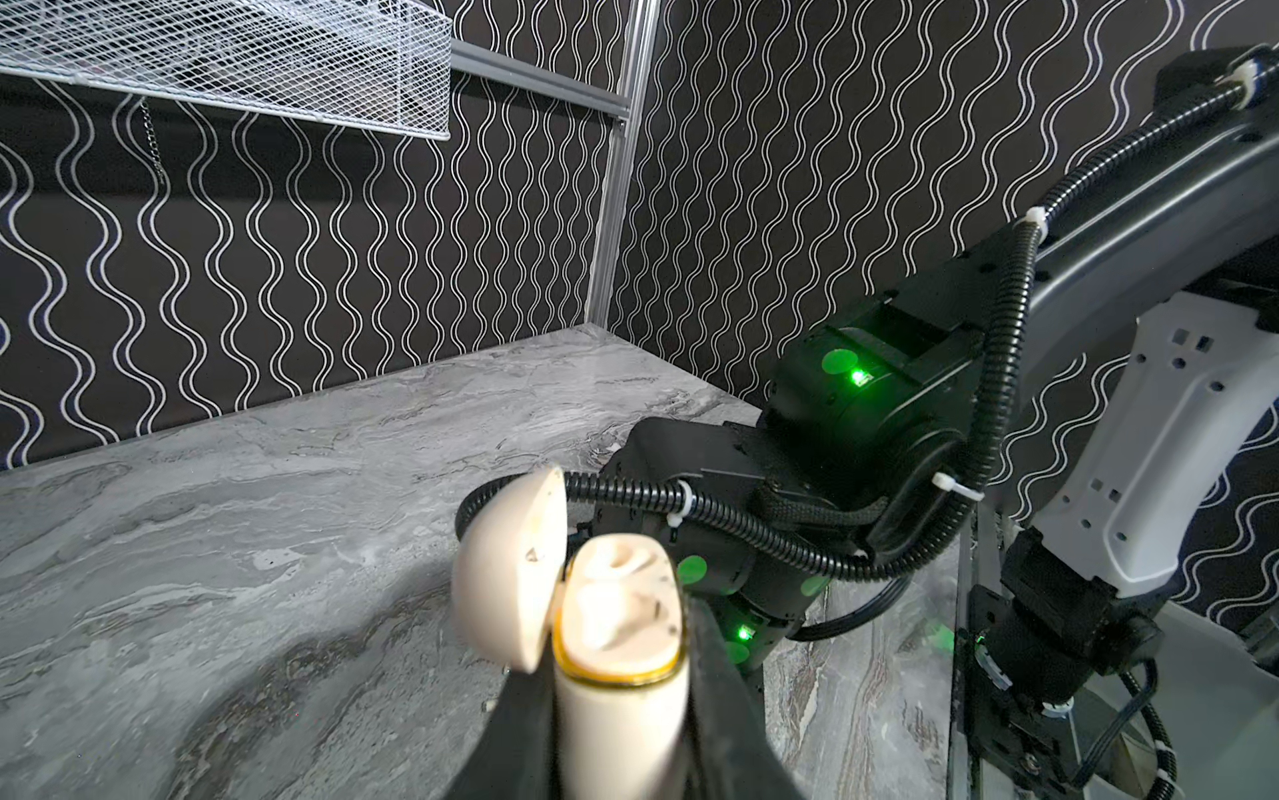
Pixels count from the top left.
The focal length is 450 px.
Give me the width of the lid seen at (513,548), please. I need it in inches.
0.7 in

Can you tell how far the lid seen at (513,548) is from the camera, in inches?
2.8 in

